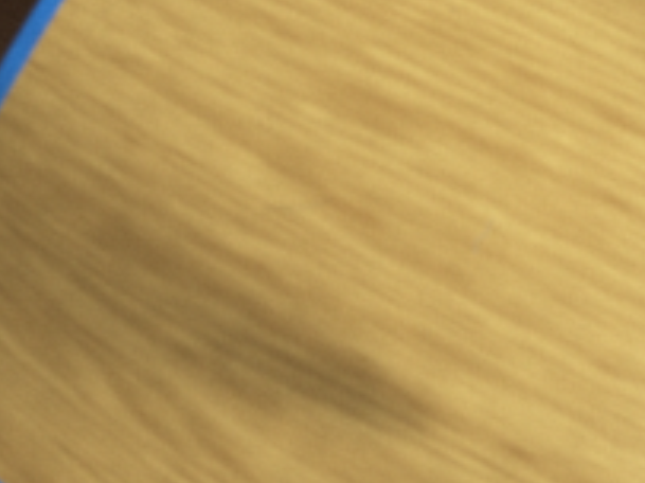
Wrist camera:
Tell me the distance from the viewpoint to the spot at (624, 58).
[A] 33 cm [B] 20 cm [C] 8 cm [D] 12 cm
[B]
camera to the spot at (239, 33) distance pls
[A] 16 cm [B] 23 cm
[B]
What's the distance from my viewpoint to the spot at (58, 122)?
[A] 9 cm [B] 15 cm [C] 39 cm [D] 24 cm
[D]
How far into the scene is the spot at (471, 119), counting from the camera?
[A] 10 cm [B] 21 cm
[B]
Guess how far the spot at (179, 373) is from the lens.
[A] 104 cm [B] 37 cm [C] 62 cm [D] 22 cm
[D]
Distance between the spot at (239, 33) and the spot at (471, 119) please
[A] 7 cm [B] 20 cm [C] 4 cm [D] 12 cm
[A]
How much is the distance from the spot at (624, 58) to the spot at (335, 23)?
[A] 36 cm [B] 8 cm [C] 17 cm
[B]
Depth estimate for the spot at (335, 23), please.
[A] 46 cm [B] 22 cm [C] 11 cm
[B]
